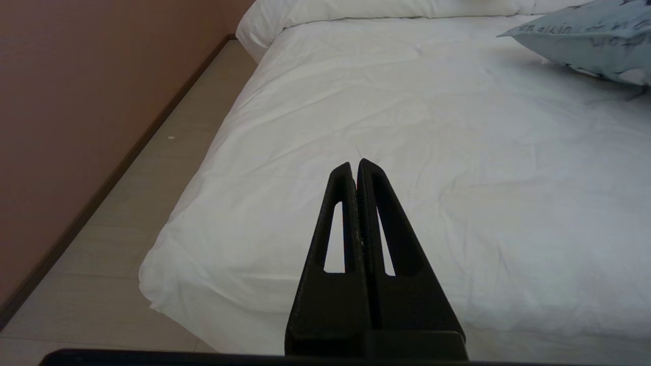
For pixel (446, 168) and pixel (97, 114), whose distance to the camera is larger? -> pixel (97, 114)
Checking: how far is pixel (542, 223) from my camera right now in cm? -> 41.4
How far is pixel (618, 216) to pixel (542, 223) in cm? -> 10.1
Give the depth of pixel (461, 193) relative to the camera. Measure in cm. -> 45.5
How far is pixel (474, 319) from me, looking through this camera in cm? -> 36.9
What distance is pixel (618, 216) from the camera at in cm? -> 41.7
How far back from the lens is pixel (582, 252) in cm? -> 38.6
